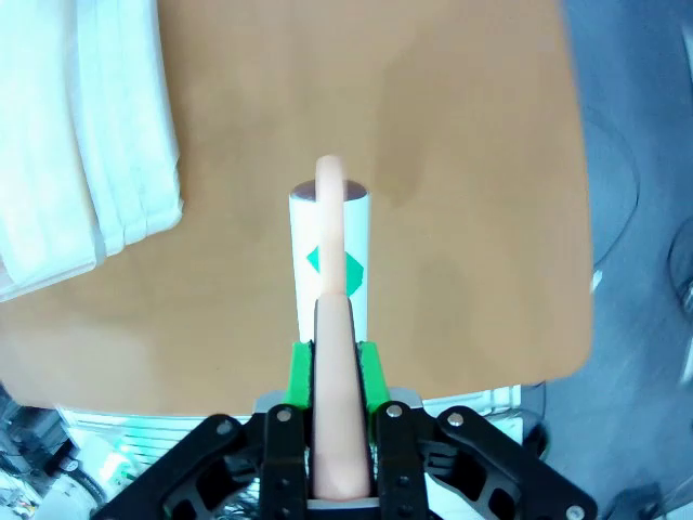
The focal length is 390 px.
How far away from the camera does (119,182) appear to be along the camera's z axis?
0.324m

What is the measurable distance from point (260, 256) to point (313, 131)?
147mm

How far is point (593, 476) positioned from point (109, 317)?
77.99 inches

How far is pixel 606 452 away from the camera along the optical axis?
4.360ft

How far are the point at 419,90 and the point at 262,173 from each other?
0.576ft

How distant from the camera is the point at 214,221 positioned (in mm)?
415

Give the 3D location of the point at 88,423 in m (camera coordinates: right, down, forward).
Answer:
(-0.619, 0.373, 0.743)

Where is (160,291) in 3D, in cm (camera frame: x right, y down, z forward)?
(-23.7, 3.1, 46.3)

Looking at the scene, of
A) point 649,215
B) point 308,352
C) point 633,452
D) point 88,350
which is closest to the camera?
point 308,352

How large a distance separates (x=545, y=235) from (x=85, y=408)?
0.814 m

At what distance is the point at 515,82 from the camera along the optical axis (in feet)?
1.037

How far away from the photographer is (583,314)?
390 mm

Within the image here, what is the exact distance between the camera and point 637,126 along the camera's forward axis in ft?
2.907

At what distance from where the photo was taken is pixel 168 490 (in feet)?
0.253

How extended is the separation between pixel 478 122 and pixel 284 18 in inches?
8.36

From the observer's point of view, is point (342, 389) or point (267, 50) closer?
point (342, 389)

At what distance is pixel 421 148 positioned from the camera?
354 mm

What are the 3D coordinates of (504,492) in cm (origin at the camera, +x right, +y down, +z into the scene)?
(4.1, 5.8, 8.3)

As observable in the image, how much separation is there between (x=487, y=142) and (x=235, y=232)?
0.909 feet

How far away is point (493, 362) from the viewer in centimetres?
42.8

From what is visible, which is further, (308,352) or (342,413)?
(308,352)

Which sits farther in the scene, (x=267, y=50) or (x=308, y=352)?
(x=267, y=50)

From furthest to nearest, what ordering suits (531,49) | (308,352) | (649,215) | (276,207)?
(649,215) > (276,207) > (531,49) > (308,352)
